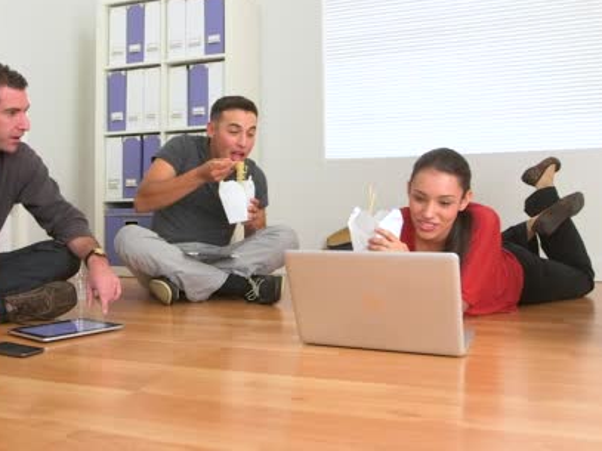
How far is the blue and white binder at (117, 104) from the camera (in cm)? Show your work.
Opposite edges: (116, 71), (116, 131)
Physical span ≈ 32.1 cm
Span in pixels = 131 - 71 = 60 px
Focal length ≈ 620 px
Depth = focal length · physical span / span in pixels = 620 · 32.1 / 60 = 331.7 cm
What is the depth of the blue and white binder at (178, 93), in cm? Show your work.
Opposite edges: (177, 66), (177, 128)
Physical span ≈ 32.0 cm
Span in pixels = 128 - 66 = 62 px
Depth = focal length · physical span / span in pixels = 620 · 32.0 / 62 = 320.0 cm
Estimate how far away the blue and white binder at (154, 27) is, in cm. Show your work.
Opposite edges: (154, 1), (152, 62)
Physical span ≈ 32.5 cm
Span in pixels = √((154 - 152)² + (62 - 1)²) = 61 px
Depth = focal length · physical span / span in pixels = 620 · 32.5 / 61 = 330.3 cm
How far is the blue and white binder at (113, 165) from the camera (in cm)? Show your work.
Opposite edges: (113, 137), (113, 200)
Physical span ≈ 33.7 cm
Span in pixels = 200 - 137 = 63 px
Depth = focal length · physical span / span in pixels = 620 · 33.7 / 63 = 331.7 cm
